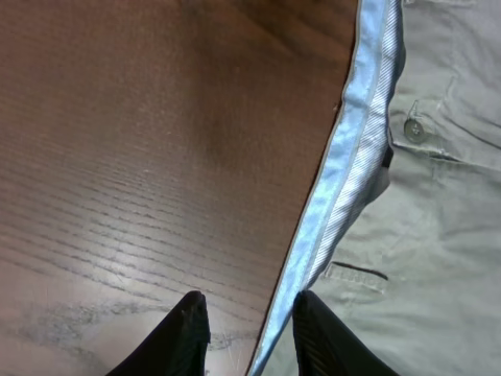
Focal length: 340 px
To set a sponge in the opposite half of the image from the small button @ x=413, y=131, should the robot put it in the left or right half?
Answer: Left.
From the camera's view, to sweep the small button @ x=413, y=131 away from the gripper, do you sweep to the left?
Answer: No.
